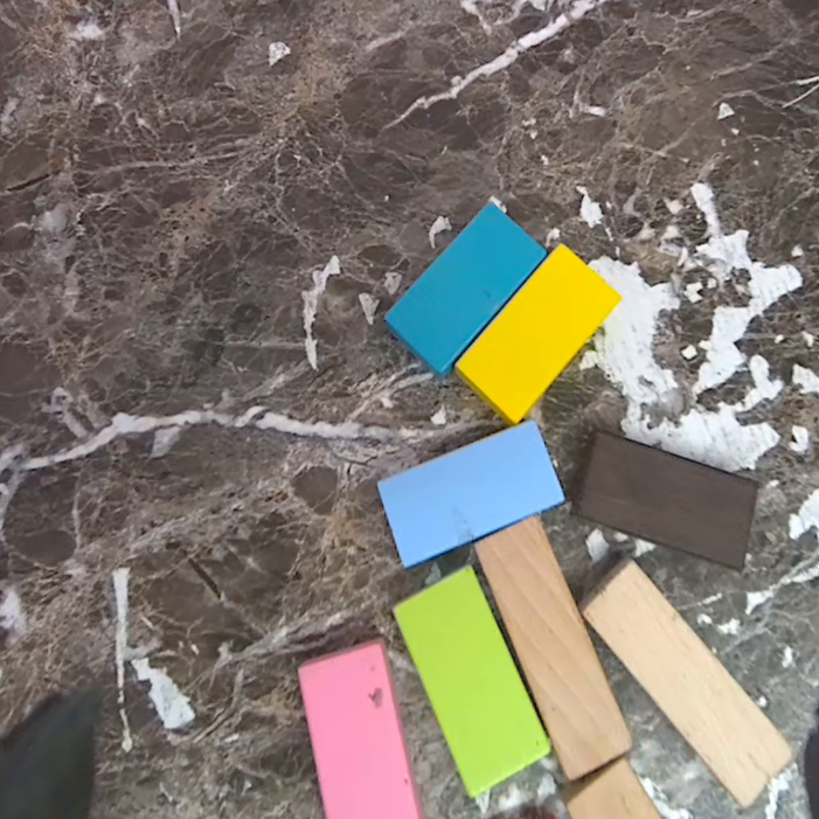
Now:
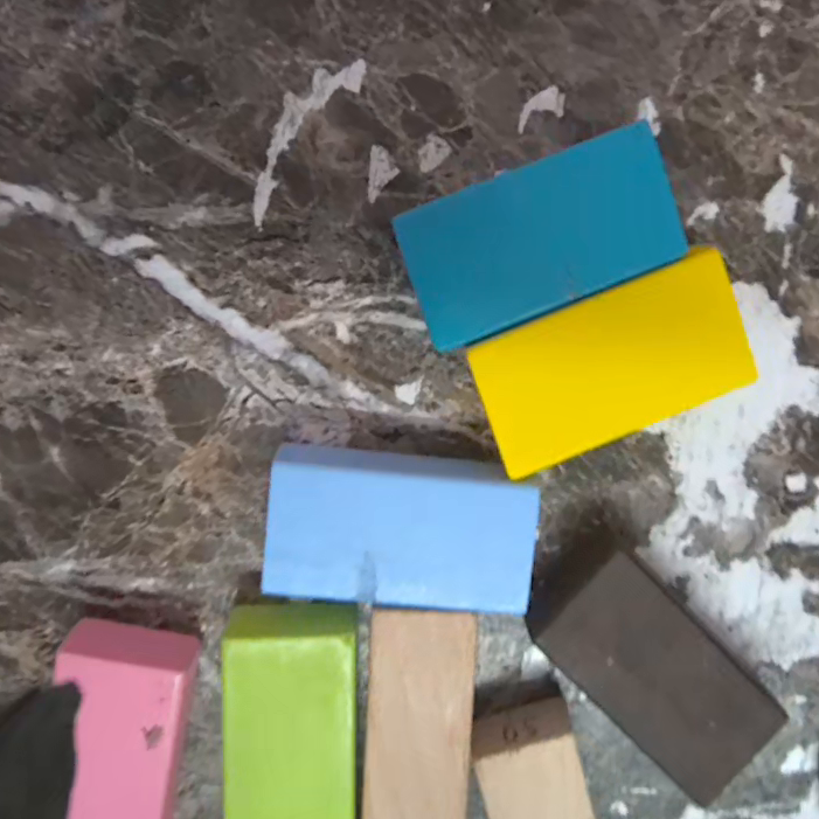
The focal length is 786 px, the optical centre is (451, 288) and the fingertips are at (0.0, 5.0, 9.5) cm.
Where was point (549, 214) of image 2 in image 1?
[464, 272]
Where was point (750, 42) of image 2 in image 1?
[529, 144]
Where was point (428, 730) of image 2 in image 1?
[544, 606]
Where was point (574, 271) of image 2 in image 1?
[492, 294]
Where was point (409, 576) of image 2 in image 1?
[485, 510]
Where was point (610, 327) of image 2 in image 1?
[526, 312]
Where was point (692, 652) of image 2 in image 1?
[677, 469]
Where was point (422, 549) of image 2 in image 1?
[485, 489]
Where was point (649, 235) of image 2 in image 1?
[522, 257]
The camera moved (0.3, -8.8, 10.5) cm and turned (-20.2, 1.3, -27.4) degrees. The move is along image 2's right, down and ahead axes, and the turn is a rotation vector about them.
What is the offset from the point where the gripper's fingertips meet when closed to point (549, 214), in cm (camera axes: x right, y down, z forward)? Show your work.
Match in image 1: (464, 272)
Lens distortion: small
Without the rotation = (464, 272) rotated by (20.2, -1.3, 27.4) degrees = (522, -4)
Parallax in y = -4 - 214 = -218 px
Pixels from centre = -4 - 288 = -292 px
Depth = (focal length * move down - pixels from centre * move ahead) / parallax = (786 * (-8.8) - (-292) * 10.5) / (-218) = (-6916.8 - (-3066)) / (-218) = -3850.8 / (-218) = 17.7 cm
Right of the camera = (x - centre x) * depth / focal length = (549 - 451) * 17.7 / 786 = 2.2 cm
Down from the camera = (y - centre y) * depth / focal length = (214 - 288) * 17.7 / 786 = -1.7 cm
Offset = (right, down, depth) - fingertips = (2.2, -1.7, 17.7) - (0.0, 5.0, 9.5) = (2.2, -6.7, 8.2) cm
Between the fingers? no
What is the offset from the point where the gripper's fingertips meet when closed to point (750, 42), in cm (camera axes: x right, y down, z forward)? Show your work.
Match in image 1: (529, 144)
Lens distortion: small
Without the rotation = (529, 144) rotated by (20.2, -1.3, 27.4) degrees = (656, -105)
Parallax in y = -105 - 42 = -147 px
Pixels from centre = -105 - 288 = -393 px
Depth = (focal length * move down - pixels from centre * move ahead) / parallax = (786 * (-8.8) - (-393) * 10.5) / (-147) = (-6916.8 - (-4126.5)) / (-147) = -2790.3 / (-147) = 19.0 cm
Right of the camera: about 7.2 cm
Down from the camera: about -5.6 cm
Offset = (right, down, depth) - fingertips = (7.2, -5.6, 19.0) - (0.0, 5.0, 9.5) = (7.2, -10.6, 9.5) cm
Between the fingers? no
